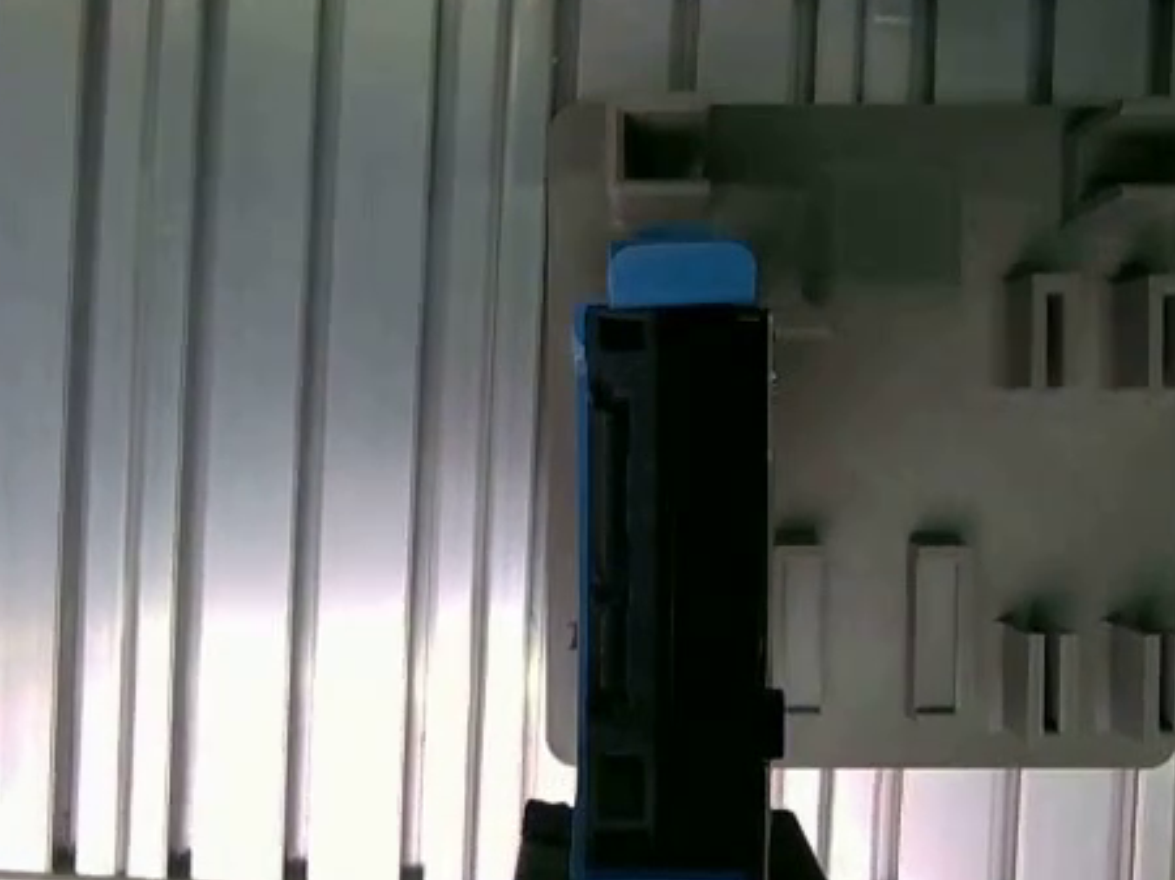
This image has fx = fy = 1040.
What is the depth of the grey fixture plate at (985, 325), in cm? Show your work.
Physical size ≈ 21.6 cm
Edge pixels: (881, 108), (881, 763)
Apparent size = 763 − 108 = 655 px
Distance = focal length × physical size ÷ apparent size = 1040 × 21.6 ÷ 655 = 34.3 cm
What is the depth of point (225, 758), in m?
0.349
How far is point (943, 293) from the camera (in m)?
0.337
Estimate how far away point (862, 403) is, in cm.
33.8
